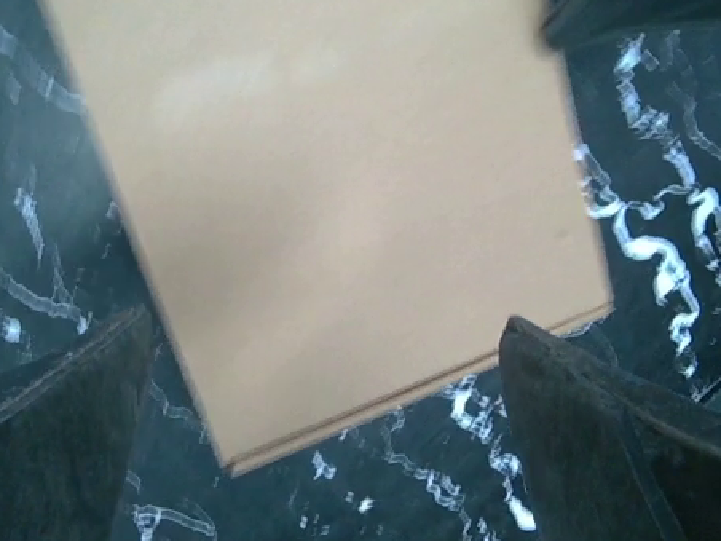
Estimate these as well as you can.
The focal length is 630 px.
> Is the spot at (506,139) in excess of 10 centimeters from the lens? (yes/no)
Yes.
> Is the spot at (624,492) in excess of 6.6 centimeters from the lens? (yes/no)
Yes.
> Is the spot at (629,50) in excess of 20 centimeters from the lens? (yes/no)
Yes.
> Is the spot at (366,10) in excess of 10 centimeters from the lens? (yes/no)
Yes.
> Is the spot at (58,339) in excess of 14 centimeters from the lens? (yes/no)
Yes.
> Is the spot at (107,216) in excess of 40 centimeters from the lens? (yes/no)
No.
